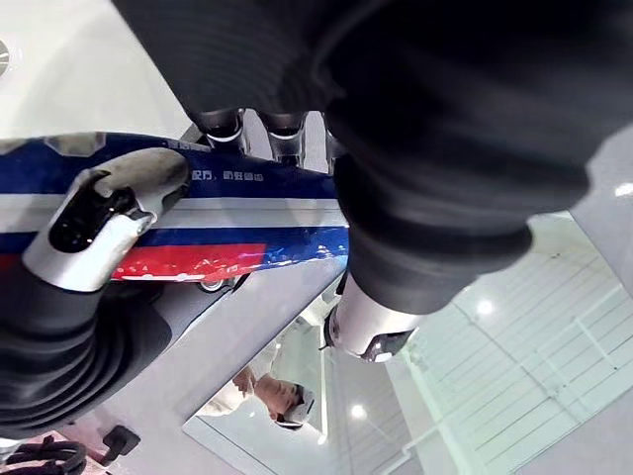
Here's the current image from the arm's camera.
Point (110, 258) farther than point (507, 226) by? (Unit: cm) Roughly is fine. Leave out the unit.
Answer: 4
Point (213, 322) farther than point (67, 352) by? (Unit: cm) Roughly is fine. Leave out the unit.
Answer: 44
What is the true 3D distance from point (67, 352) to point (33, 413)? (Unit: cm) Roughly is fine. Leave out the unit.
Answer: 2
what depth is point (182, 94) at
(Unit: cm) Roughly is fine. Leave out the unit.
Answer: 8
